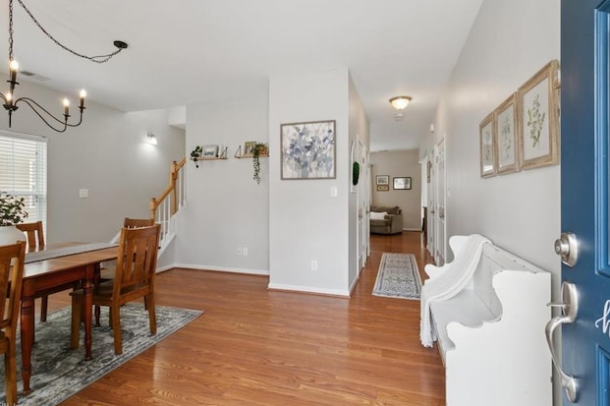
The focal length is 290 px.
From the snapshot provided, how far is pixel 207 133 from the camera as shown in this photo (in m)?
4.55

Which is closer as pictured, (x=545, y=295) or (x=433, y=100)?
(x=545, y=295)

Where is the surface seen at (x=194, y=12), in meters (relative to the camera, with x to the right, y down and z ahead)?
(-0.88, -1.53, 2.32)

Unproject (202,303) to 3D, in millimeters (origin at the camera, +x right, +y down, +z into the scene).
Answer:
(-1106, 1083, 3143)

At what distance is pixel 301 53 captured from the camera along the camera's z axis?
2.97 metres

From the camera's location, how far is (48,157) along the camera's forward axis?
12.8 ft

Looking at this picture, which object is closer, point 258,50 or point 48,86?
point 258,50

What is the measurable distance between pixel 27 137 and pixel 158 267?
2.34 metres

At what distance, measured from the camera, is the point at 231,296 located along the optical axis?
336 centimetres

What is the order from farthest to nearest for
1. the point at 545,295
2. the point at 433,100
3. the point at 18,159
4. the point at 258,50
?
the point at 433,100 → the point at 18,159 → the point at 258,50 → the point at 545,295

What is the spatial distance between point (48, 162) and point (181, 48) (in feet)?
8.66

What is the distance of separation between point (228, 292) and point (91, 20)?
2949 mm

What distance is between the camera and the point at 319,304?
3118 millimetres

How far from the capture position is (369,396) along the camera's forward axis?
1.67 m

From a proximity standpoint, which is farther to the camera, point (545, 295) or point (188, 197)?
point (188, 197)

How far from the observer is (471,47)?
8.34 ft

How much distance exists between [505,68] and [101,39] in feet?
11.0

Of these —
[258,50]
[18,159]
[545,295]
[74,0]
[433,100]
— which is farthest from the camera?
[433,100]

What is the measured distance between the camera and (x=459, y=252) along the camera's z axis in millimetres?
2243

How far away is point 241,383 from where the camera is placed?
1788 millimetres

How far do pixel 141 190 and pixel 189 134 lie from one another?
5.38 ft

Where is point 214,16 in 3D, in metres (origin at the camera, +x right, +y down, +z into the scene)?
(-0.74, -1.53, 2.37)

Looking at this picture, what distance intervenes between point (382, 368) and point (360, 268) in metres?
2.54
